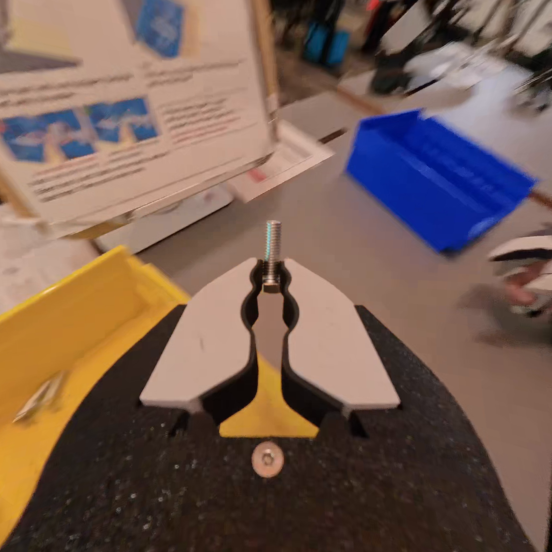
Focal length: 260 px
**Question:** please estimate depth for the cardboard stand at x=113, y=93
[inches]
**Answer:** 9.2 in

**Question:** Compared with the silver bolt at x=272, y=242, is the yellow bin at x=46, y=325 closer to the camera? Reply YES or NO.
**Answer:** NO

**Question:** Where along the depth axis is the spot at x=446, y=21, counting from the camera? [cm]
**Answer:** 341.1 cm

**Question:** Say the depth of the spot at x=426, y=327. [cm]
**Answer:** 38.3 cm

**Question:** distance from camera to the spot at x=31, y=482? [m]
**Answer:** 0.209 m

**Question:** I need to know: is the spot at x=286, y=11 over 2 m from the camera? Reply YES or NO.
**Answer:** YES

